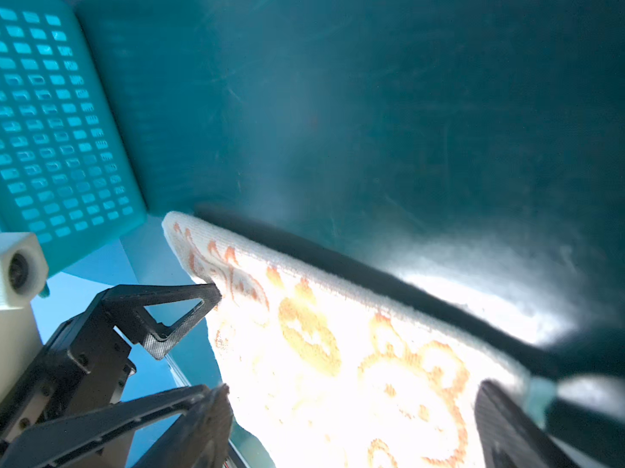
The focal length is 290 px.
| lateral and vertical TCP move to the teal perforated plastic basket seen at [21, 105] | left: 9.5 inches / up: 2.9 inches |
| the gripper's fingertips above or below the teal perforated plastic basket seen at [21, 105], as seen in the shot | below |
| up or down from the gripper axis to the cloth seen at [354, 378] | down |
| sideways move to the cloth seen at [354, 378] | right: 0.2 inches |
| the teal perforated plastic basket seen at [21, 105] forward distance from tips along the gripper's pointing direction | 7.0 inches |
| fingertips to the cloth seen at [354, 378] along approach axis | 1.2 inches |
